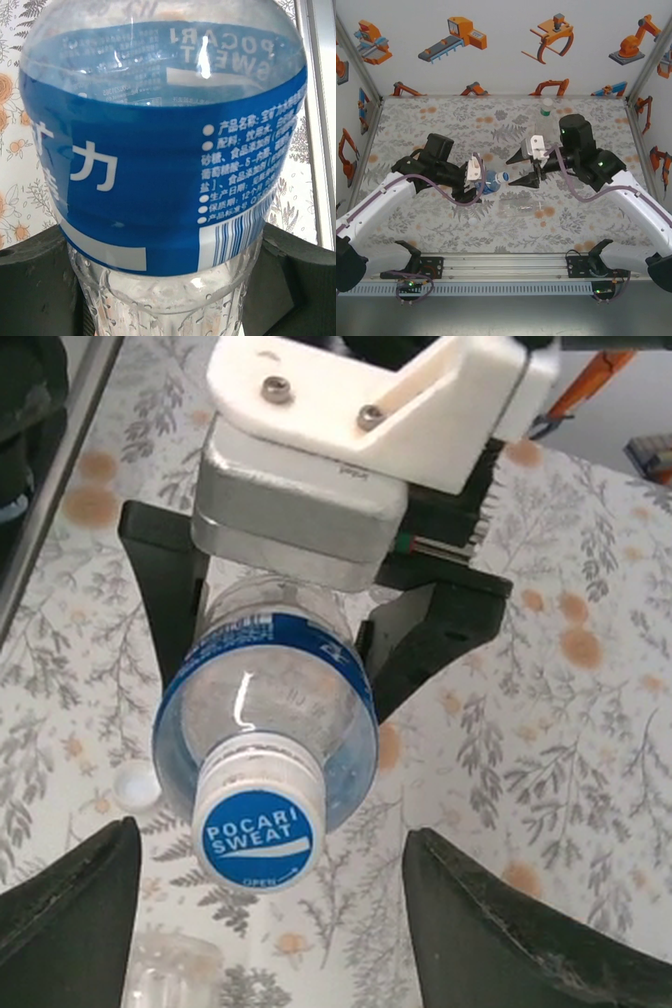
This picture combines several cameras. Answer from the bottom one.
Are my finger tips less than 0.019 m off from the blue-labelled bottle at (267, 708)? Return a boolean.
false
